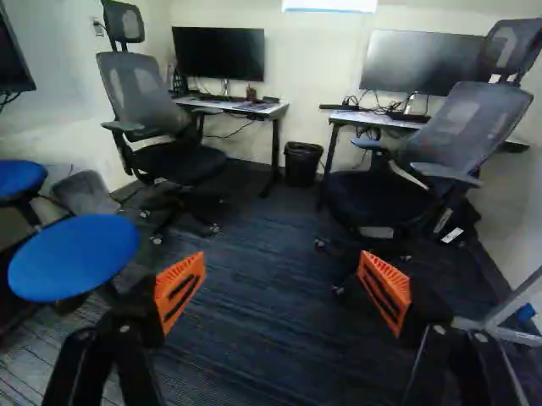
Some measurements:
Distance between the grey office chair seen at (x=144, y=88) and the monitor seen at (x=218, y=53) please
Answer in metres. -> Close to 0.860 metres.
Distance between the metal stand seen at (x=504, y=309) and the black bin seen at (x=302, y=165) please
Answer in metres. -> Close to 1.661 metres.
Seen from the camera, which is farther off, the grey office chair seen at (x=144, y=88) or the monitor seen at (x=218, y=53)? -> The monitor, by depth.
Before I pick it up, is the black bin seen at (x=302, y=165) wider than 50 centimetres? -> No
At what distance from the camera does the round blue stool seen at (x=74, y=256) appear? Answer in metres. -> It's 0.571 metres away.
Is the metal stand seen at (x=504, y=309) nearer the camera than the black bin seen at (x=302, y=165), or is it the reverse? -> It's the metal stand.
